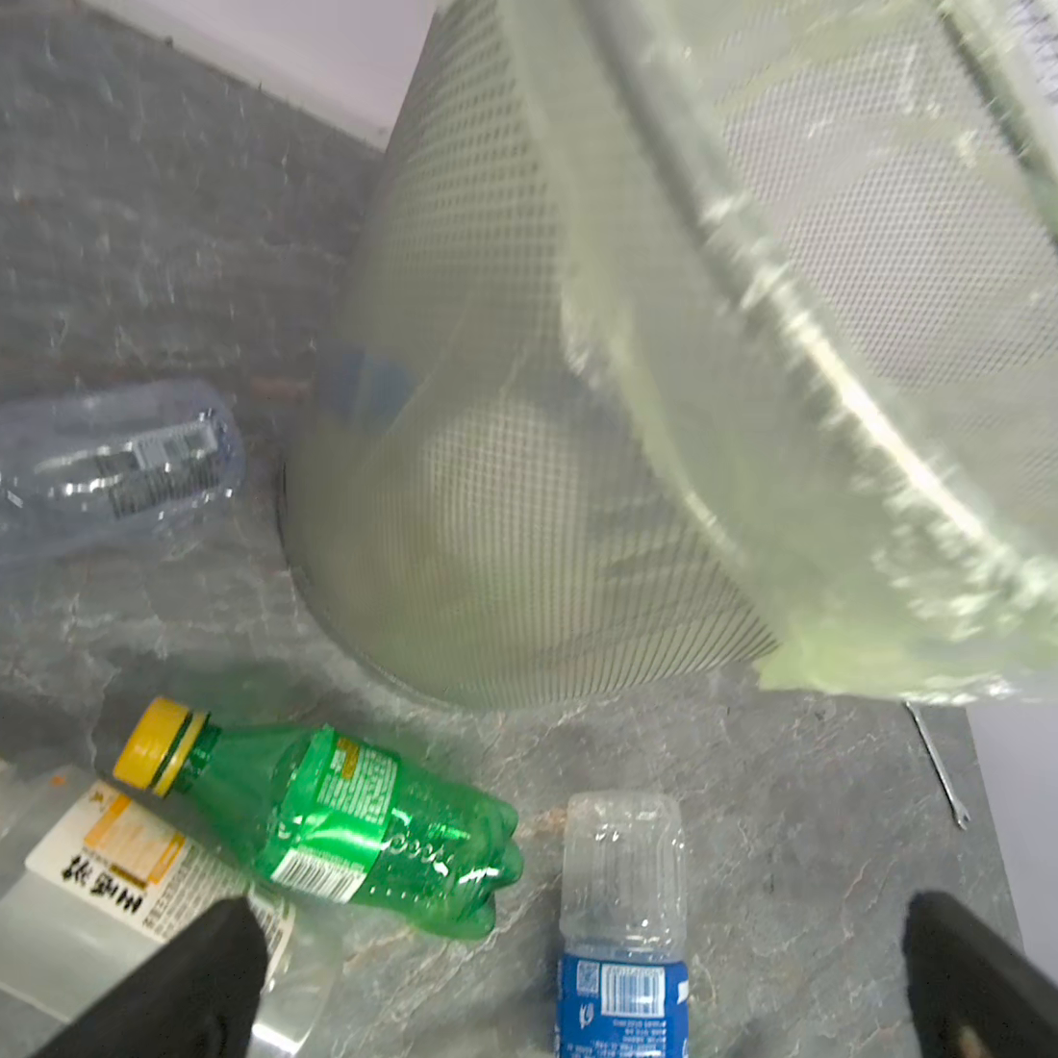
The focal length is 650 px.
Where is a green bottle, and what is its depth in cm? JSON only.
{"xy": [323, 811], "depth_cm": 24.5}
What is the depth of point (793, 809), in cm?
48.5
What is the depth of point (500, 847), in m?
0.29
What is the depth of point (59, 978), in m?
0.20
